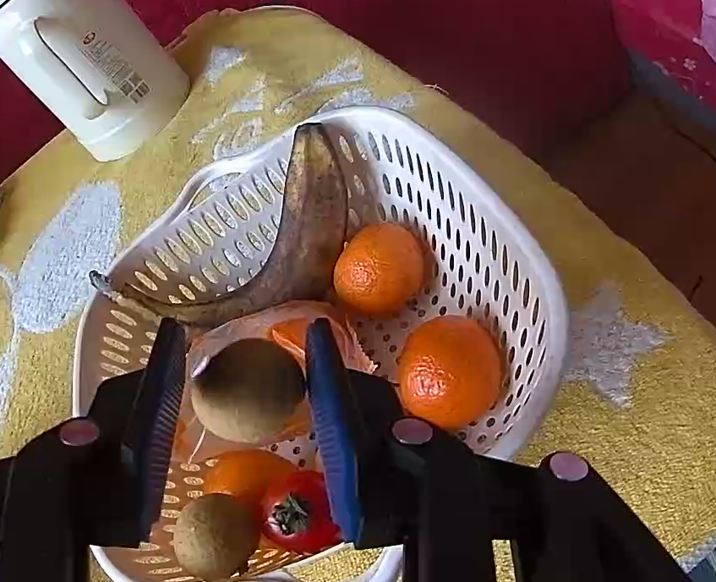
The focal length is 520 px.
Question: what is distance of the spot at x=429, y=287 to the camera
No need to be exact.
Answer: Maybe 23 centimeters.

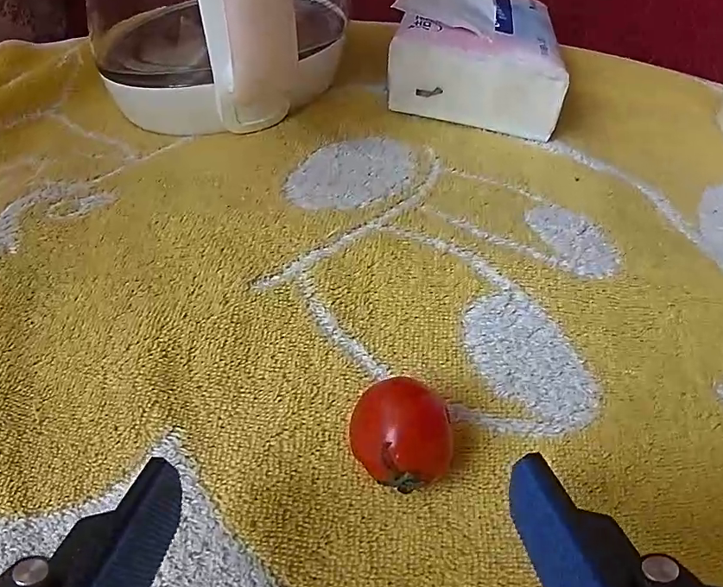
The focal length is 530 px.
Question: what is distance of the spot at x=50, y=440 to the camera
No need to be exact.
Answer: Maybe 14 centimeters.

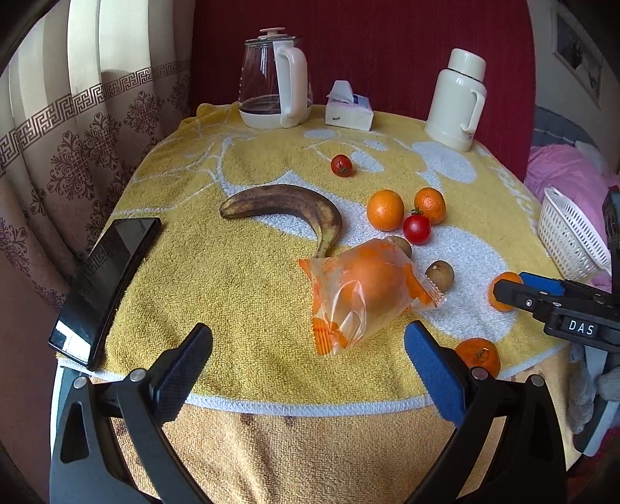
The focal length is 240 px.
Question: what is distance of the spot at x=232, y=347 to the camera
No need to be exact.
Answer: Maybe 14 centimeters.

